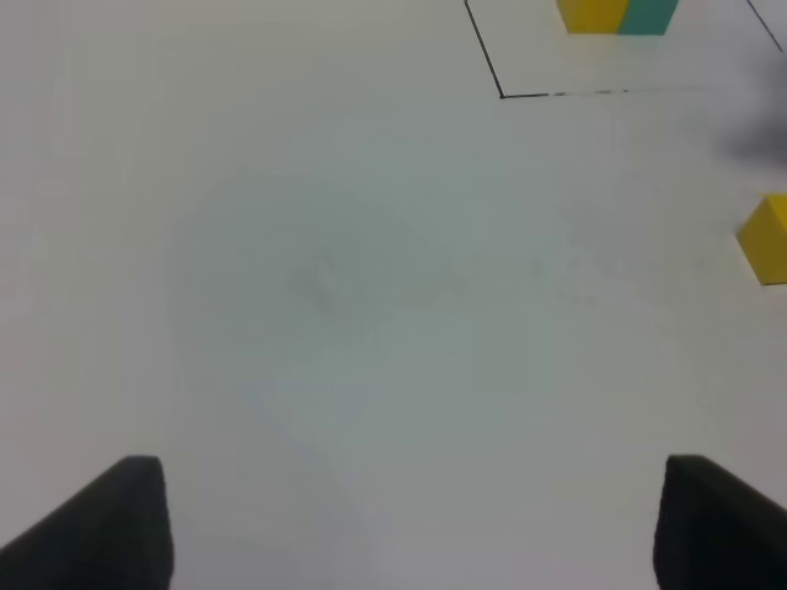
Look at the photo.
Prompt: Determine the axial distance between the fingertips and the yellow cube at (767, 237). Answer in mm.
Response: Approximately 307 mm

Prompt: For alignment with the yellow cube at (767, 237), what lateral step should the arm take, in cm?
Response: Right by 20.9 cm

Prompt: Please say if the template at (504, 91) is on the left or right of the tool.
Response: Right

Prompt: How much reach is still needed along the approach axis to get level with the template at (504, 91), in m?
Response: Approximately 0.426 m

